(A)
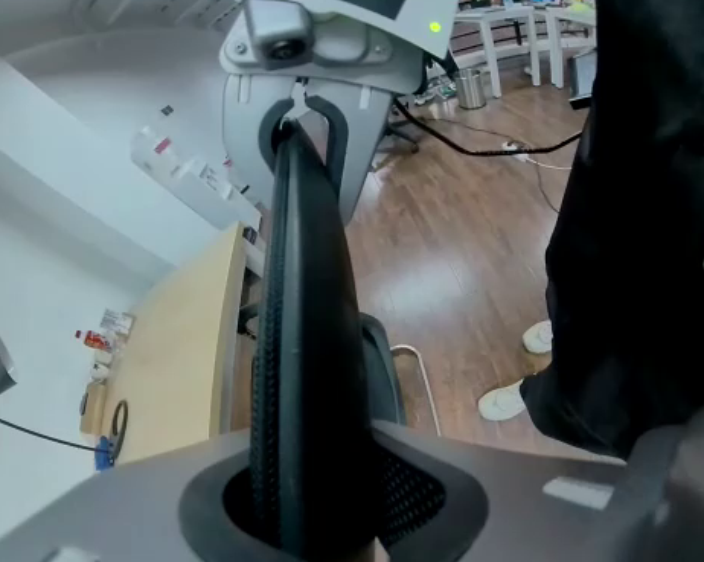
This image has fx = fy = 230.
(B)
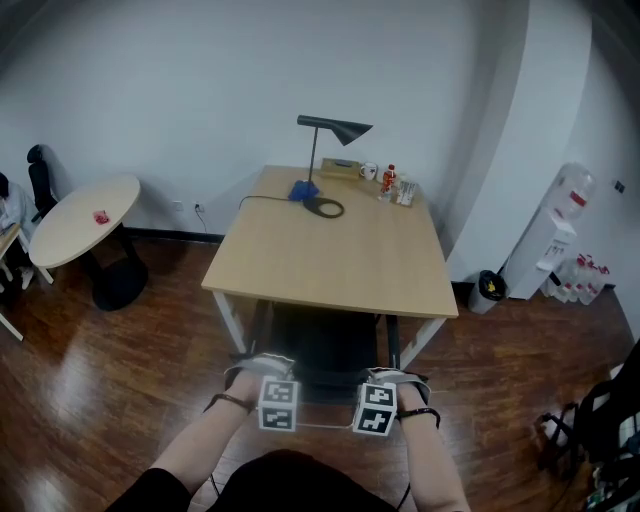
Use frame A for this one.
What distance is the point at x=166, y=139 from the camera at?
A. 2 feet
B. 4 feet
B
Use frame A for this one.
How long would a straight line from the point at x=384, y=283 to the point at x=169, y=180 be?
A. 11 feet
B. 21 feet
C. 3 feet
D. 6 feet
D
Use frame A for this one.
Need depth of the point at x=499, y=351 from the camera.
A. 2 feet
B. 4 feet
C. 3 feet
C
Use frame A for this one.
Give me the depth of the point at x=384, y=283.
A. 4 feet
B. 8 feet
A
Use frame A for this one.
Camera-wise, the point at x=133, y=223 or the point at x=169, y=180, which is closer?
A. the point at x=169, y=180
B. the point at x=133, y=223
B
